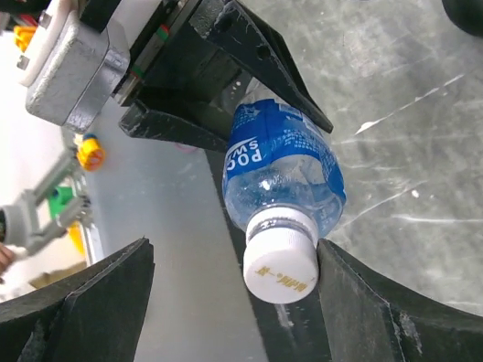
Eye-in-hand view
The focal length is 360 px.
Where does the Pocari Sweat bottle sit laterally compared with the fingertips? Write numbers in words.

Twenty-two millimetres right.

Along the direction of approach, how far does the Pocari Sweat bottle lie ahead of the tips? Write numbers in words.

Thirty-one millimetres.

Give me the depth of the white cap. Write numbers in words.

One hundred thirty-six millimetres.

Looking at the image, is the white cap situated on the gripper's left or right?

Right.

